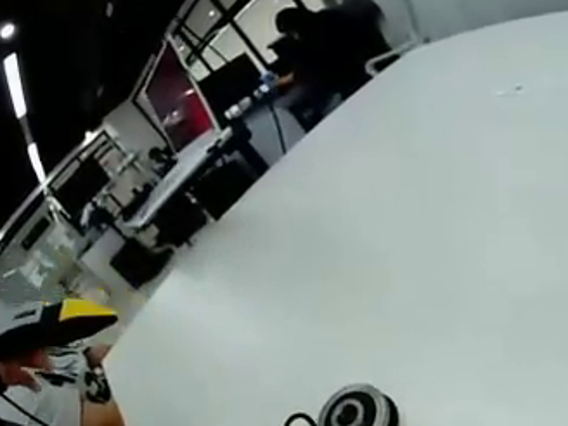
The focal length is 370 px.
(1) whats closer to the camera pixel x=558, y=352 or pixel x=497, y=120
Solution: pixel x=558, y=352
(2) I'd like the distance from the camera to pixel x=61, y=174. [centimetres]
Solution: about 432.3 cm
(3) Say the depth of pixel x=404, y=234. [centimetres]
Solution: about 29.2 cm
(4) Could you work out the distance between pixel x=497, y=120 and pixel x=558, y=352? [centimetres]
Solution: about 30.6 cm
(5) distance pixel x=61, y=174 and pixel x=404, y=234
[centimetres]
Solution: about 513.8 cm
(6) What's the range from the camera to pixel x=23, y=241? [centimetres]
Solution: about 394.2 cm
